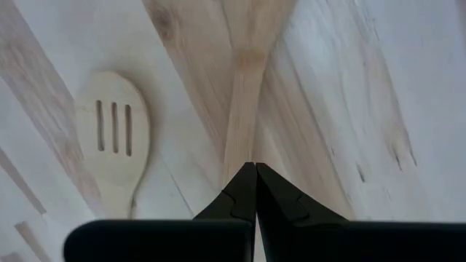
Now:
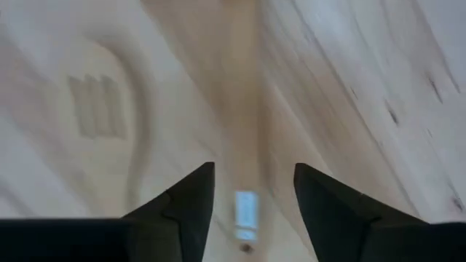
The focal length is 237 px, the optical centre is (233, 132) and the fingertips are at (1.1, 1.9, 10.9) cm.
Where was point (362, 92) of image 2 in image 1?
[340, 153]
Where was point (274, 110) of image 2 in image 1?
[264, 151]
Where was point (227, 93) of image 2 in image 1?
[227, 132]
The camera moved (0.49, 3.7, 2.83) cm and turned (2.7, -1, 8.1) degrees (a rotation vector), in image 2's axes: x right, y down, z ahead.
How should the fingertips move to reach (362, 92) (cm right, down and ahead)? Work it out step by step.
Match in image 1: (340, 153)
Lens distortion: small
With the camera's turn undone = (340, 153) rotated by (-2.7, 1, -8.1) degrees = (348, 149)
Parallax in y = 149 - 92 = 57 px
Pixels from centre = 149 - 132 = 17 px
Depth = (focal length * move down - pixels from centre * move ahead) / parallax = (237 * 3.7 - 17 * 2.83) / 57 = (876.9 - 48.11) / 57 = 828.79 / 57 = 14.5 cm
Right of the camera = (x - centre x) * depth / focal length = (362 - 233) * 14.5 / 237 = 7.9 cm
Down from the camera = (y - centre y) * depth / focal length = (92 - 132) * 14.5 / 237 = -2.4 cm
From the fingertips = (right, down, depth) - fingertips = (7.9, -2.4, 14.5) - (1.1, 1.9, 10.9) = (6.8, -4.3, 3.6) cm
Between the fingers? no
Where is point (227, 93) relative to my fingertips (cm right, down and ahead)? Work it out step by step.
Match in image 1: (227, 132)
Lens distortion: small
With the camera's turn undone = (227, 132) rotated by (-2.7, 1, -8.1) degrees = (232, 144)
Parallax in y = 144 - 93 = 51 px
Pixels from centre = 144 - 132 = 12 px
Depth = (focal length * move down - pixels from centre * move ahead) / parallax = (237 * 3.7 - 12 * 2.83) / 51 = (876.9 - 33.96) / 51 = 842.94 / 51 = 16.5 cm
Right of the camera = (x - centre x) * depth / focal length = (227 - 233) * 16.5 / 237 = -0.4 cm
Down from the camera = (y - centre y) * depth / focal length = (93 - 132) * 16.5 / 237 = -2.7 cm
From the fingertips = (right, down, depth) - fingertips = (-0.4, -2.7, 16.5) - (1.1, 1.9, 10.9) = (-1.5, -4.6, 5.6) cm
Between the fingers? no
